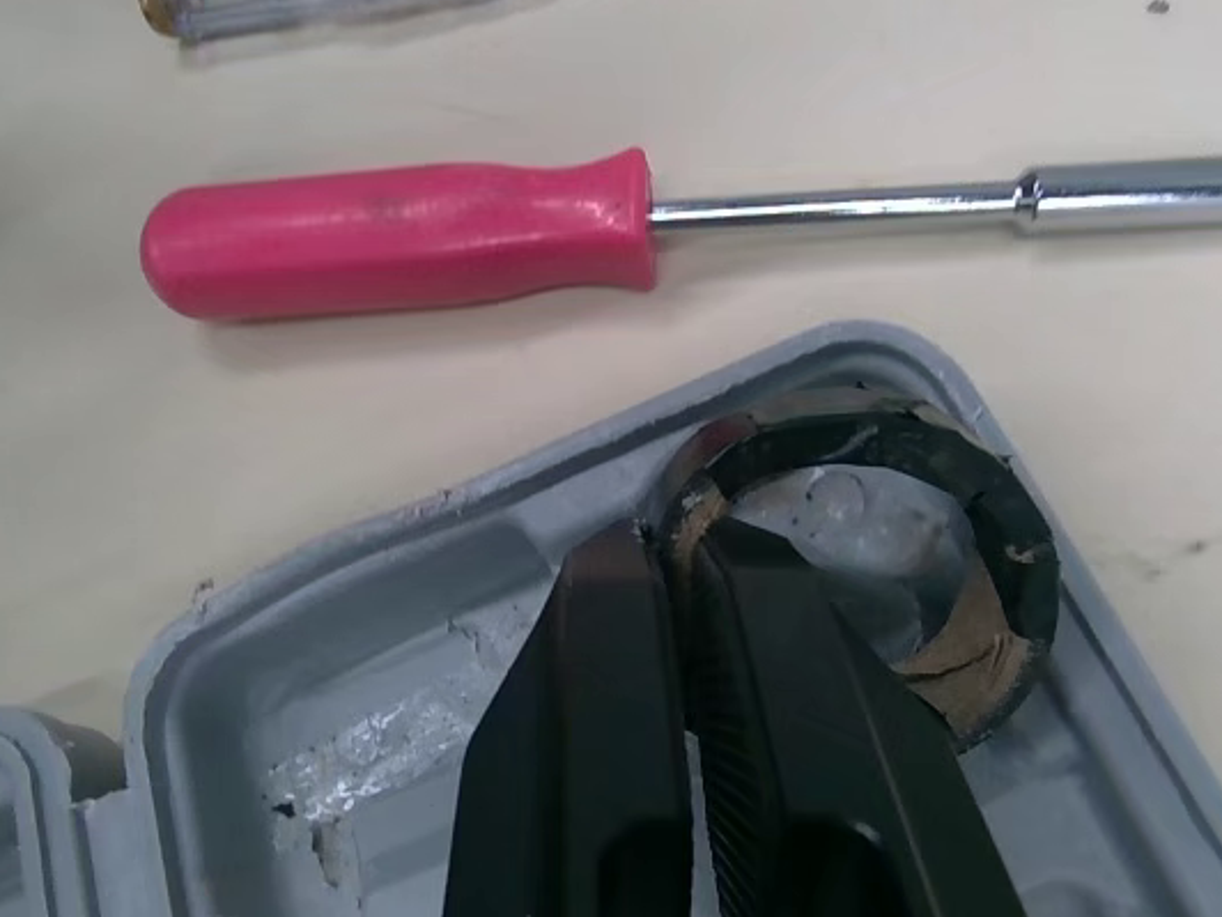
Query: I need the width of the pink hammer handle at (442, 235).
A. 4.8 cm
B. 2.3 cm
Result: B
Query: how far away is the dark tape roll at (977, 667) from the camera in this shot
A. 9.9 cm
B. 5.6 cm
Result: A
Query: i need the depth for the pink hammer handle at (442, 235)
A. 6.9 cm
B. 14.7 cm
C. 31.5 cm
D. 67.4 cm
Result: B
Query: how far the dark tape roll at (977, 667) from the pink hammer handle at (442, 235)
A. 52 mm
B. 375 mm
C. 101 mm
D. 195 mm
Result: C
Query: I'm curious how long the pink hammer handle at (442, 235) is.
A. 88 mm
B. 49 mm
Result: A
